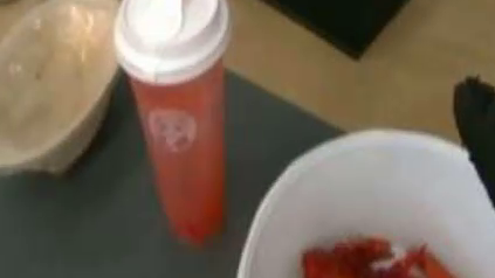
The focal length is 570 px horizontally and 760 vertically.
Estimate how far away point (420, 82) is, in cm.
62.2
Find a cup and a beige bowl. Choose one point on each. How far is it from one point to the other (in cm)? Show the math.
Cup: at (174, 18), depth ~ 42.0 cm
Beige bowl: at (49, 74), depth ~ 65.9 cm
Offset in the image plane ~ 14.5 cm
Depth offset = 65.9 - 42.0 = 23.9 cm
Distance = sqrt(offset in the image plane**2 + depth offset**2) = sqrt(14.5**2 + 23.9**2) = 28.0 cm
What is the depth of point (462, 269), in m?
0.470
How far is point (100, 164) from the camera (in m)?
0.608
